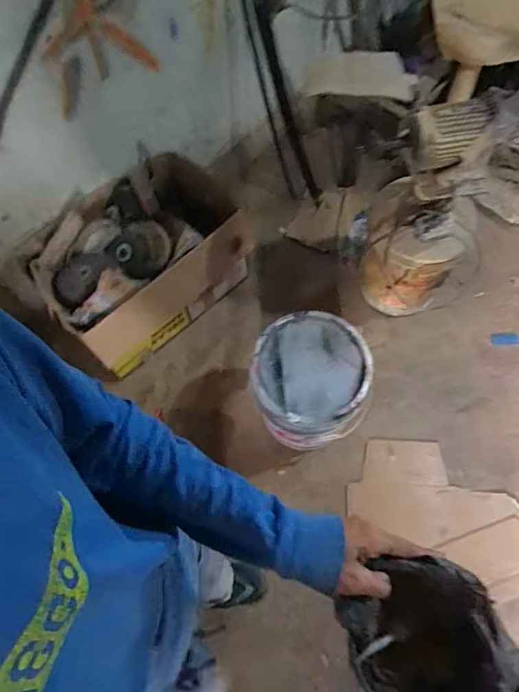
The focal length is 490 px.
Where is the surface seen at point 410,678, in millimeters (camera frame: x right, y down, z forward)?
(138, 304, 447)

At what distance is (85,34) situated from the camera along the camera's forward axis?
3.738 feet

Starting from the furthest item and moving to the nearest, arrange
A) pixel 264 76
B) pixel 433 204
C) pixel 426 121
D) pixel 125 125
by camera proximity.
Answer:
pixel 264 76 → pixel 125 125 → pixel 433 204 → pixel 426 121

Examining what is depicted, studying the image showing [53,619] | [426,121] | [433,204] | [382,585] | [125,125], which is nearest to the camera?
[53,619]

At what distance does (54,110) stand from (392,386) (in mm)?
1250

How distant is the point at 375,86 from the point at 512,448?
1115 mm

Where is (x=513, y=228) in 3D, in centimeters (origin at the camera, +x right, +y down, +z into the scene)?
(96.2, -44.6, 185.2)

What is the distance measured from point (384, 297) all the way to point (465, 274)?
328mm

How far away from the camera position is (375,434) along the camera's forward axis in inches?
60.36

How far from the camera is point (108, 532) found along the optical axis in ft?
1.254

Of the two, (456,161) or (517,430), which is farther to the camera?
(517,430)

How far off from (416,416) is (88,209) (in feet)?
3.939

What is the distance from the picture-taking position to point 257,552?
1.375 ft

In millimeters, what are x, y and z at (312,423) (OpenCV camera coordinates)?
(129, 188, 1187)

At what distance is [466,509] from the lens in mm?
1426

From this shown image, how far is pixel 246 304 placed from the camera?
1.739 m

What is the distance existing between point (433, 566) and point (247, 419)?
1191 mm

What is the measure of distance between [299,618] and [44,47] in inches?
61.61

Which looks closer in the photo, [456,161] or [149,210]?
[456,161]

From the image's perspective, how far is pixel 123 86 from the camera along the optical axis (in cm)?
130.7

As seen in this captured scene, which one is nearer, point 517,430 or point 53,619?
point 53,619

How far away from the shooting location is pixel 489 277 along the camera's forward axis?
1.759 meters

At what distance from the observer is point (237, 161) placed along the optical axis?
175.2cm
